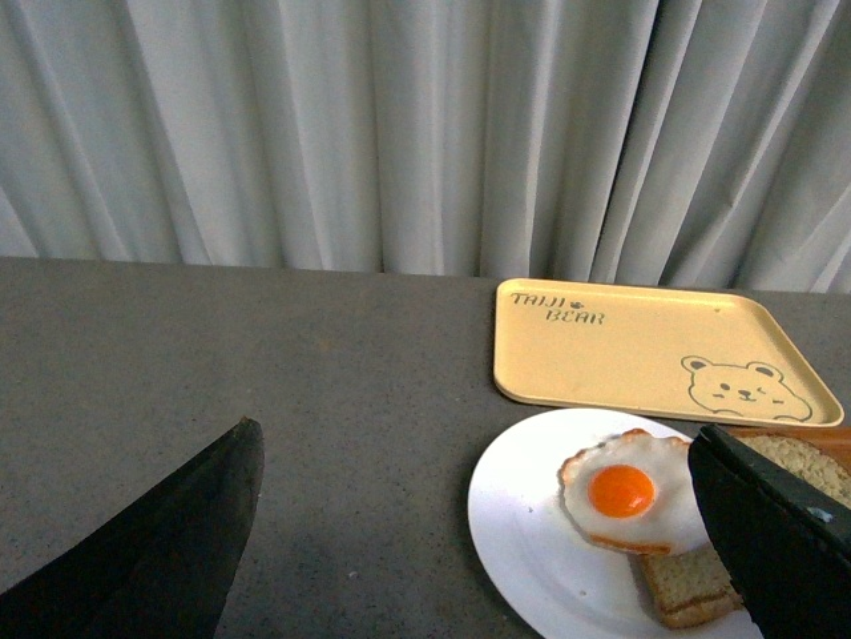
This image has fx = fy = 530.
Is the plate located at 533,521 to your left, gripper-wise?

No

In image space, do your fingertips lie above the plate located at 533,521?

Yes.

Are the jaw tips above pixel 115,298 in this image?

No.

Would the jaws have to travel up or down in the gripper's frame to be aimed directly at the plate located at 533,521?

Down.

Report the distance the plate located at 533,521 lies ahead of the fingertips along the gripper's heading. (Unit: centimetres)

About 17.7 cm.

